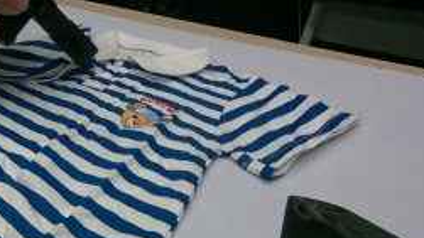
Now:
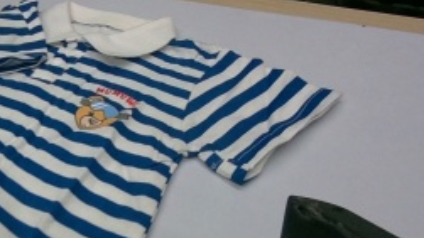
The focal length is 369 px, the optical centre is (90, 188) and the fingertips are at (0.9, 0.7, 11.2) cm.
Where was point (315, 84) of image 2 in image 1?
[336, 108]
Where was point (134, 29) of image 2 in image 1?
[174, 54]
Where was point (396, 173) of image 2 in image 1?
[408, 183]
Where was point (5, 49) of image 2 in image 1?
[60, 62]
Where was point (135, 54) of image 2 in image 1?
[176, 74]
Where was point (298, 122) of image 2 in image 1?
[320, 135]
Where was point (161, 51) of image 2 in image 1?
[197, 73]
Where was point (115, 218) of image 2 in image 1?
[157, 195]
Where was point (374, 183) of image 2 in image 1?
[388, 189]
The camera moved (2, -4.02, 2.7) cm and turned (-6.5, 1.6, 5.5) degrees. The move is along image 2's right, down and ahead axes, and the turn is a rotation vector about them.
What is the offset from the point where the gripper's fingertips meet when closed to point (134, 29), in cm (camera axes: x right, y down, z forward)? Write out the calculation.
Same point in image 1: (174, 54)
Lens distortion: small
Without the rotation = (174, 54) rotated by (6.5, -1.6, -5.5) degrees = (151, -2)
Disparity in y = -2 − 29 = -31 px
Pixels from centre = -2 − 188 = -190 px
Depth = (focal length × move down − pixels from centre × move ahead) / disparity = (369 × (-4.02) − (-190) × 2.7) / (-31) = (-1483.38 − (-513)) / (-31) = -970.38 / (-31) = 31.3 cm
Right of the camera = (x − centre x) × depth / focal length = (134 − 90) × 31.3 / 369 = 3.7 cm
Down from the camera = (y − centre y) × depth / focal length = (29 − 188) × 31.3 / 369 = -13.5 cm
Offset = (right, down, depth) − fingertips = (3.7, -13.5, 31.3) − (0.9, 0.7, 11.2) = (2.8, -14.2, 20.1) cm
Between the fingers? no
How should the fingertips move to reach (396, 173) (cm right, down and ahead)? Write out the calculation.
Same point in image 1: (408, 183)
Lens distortion: small
Without the rotation = (408, 183) rotated by (6.5, -1.6, -5.5) degrees = (390, 112)
Disparity in y = 112 − 173 = -61 px
Pixels from centre = 112 − 188 = -76 px
Depth = (focal length × move down − pixels from centre × move ahead) / disparity = (369 × (-4.02) − (-76) × 2.7) / (-61) = (-1483.38 − (-205.2)) / (-61) = -1278.18 / (-61) = 21.0 cm
Right of the camera ≈ 17.6 cm
Down from the camera ≈ -0.9 cm
Offset = (right, down, depth) − fingertips = (17.6, -0.9, 21.0) − (0.9, 0.7, 11.2) = (16.7, -1.6, 9.8) cm
Between the fingers? no
